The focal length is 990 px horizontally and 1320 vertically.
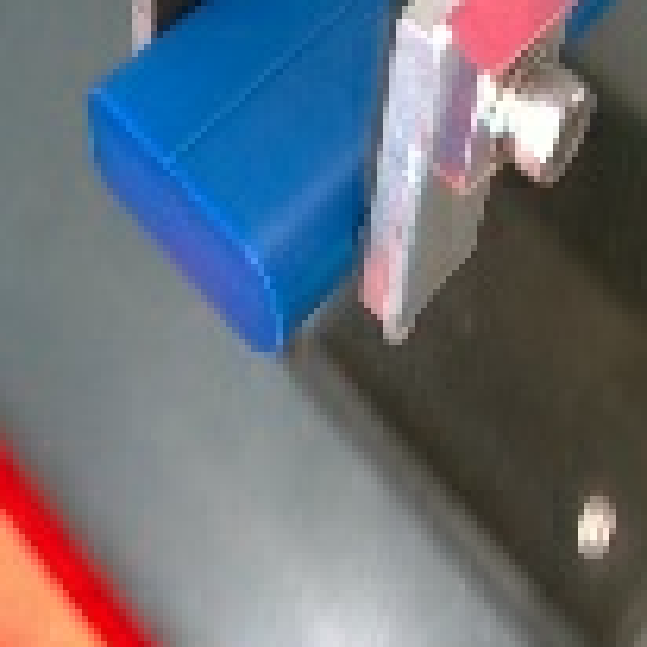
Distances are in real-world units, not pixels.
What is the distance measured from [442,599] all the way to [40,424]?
5.83 inches

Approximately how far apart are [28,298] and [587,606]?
20.9 cm

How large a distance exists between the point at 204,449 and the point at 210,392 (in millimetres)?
15

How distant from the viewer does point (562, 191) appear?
31.0 centimetres

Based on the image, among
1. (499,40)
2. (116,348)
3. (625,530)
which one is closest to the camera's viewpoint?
(499,40)

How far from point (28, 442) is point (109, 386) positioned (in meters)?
0.03

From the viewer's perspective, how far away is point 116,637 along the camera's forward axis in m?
0.29

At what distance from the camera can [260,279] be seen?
13.1 centimetres

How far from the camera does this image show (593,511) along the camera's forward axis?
29.0 cm

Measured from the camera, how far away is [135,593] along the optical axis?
326 millimetres

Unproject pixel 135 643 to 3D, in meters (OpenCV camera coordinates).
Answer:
(-0.059, 0.075, 0.302)

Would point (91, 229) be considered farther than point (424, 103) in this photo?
Yes

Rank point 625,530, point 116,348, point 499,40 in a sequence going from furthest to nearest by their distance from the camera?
1. point 116,348
2. point 625,530
3. point 499,40

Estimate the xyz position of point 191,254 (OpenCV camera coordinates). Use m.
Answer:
(-0.019, -0.008, 0.143)

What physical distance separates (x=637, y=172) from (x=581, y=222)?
23 mm

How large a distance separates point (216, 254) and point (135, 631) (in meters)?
0.20

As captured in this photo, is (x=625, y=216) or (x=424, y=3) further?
(x=625, y=216)

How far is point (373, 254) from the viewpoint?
13.4 centimetres

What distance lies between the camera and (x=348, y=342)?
32.2 cm

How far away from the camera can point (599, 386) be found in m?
0.30

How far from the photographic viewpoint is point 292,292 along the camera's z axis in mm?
133

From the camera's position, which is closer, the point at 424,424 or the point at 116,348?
the point at 424,424

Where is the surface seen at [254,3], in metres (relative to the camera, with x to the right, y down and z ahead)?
(-0.011, -0.037, 0.153)
